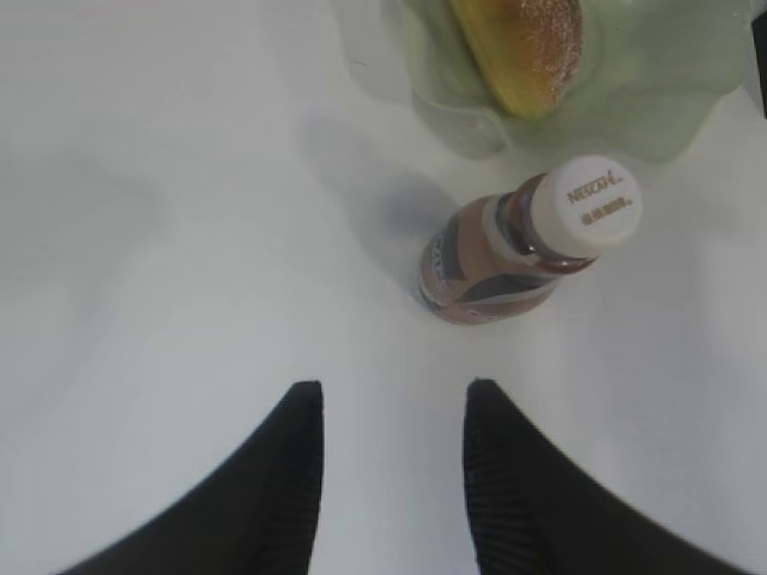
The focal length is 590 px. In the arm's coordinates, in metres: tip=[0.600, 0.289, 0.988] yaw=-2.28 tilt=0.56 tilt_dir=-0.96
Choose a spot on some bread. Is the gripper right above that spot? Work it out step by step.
Bread: pixel (525, 42)
Where the gripper would land: (328, 389)
Error right in the picture ≈ 0.096 m
Error up in the picture ≈ 0.183 m
Picture right, in the arm's axes = (cos(yaw), sin(yaw)) = (cos(-2.28), sin(-2.28)) = (-0.651, -0.759)
Picture up, in the arm's axes = (-sin(yaw), cos(yaw)) = (0.759, -0.651)
Move = error right × picture right + error up × picture up = 0.096 × (-0.651, -0.759) + 0.183 × (0.759, -0.651) = (0.076, -0.192) m
New position = tip + move = (0.600, 0.289) + (0.076, -0.192) = (0.676, 0.097) m
Length of the move = √(0.076² + (-0.192)²) = 0.206 m
Lined up (within 0.02 m)? 0.206 ≥ 0.02, so no
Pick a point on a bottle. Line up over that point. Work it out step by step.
Bottle: pixel (499, 258)
Where the gripper would land: (328, 389)
Error right in the picture ≈ 0.059 m
Error up in the picture ≈ 0.054 m
Picture right, in the arm's axes = (cos(yaw), sin(yaw)) = (cos(-2.28), sin(-2.28)) = (-0.651, -0.759)
Picture up, in the arm's axes = (-sin(yaw), cos(yaw)) = (0.759, -0.651)
Move = error right × picture right + error up × picture up = 0.059 × (-0.651, -0.759) + 0.054 × (0.759, -0.651) = (0.003, -0.080) m
New position = tip + move = (0.600, 0.289) + (0.003, -0.080) = (0.603, 0.209) m
Length of the move = √(0.003² + (-0.080)²) = 0.080 m
Already lined up (within 0.02 m)? 0.080 ≥ 0.02, so no
